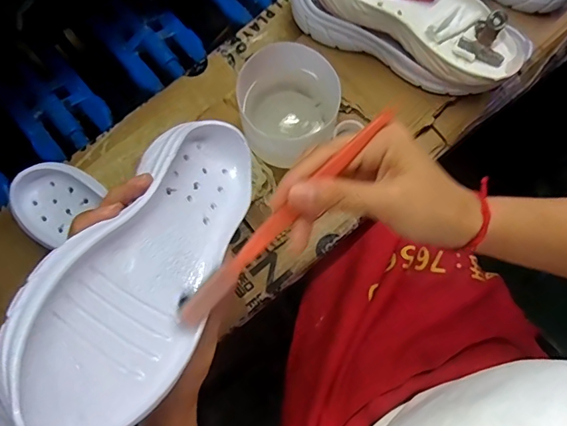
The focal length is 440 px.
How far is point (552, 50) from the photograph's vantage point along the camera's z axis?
52.5cm

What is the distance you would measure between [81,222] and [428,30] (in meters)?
0.38

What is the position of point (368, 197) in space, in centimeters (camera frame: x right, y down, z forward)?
(4.9, -0.9, 25.3)

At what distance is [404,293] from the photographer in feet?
1.53

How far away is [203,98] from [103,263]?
296 mm

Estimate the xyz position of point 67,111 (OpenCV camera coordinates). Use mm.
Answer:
(-252, -119, 521)

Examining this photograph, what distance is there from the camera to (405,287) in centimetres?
47.0

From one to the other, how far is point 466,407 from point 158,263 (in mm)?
203

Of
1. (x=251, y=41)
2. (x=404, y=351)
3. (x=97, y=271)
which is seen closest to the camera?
(x=97, y=271)

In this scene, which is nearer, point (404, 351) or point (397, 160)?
point (397, 160)

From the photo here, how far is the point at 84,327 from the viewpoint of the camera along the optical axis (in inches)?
8.42

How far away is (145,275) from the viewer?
0.841ft

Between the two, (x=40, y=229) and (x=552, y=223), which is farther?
(x=40, y=229)

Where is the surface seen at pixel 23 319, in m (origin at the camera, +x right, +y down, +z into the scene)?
(-0.109, 0.045, 0.187)

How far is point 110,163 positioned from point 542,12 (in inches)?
20.46

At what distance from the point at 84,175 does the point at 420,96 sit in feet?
1.18

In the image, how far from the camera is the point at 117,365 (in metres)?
0.22

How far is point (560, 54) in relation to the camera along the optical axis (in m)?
0.54

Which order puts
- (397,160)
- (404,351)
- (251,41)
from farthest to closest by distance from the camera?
1. (251,41)
2. (404,351)
3. (397,160)

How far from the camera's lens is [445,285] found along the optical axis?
0.48 metres

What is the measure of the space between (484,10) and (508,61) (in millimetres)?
59

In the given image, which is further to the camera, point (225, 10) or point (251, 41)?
point (225, 10)

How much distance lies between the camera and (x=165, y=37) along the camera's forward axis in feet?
1.81
